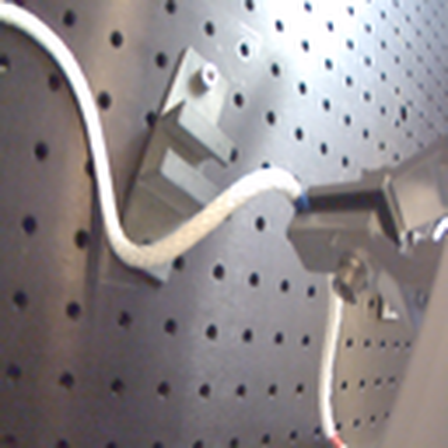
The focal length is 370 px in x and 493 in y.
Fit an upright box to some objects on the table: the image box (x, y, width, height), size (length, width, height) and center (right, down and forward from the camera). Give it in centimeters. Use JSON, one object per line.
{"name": "gray metal bracket", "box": [122, 49, 112, 196], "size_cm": [7.6, 2.8, 2.8], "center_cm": [-1.7, -2.7, 16.4]}

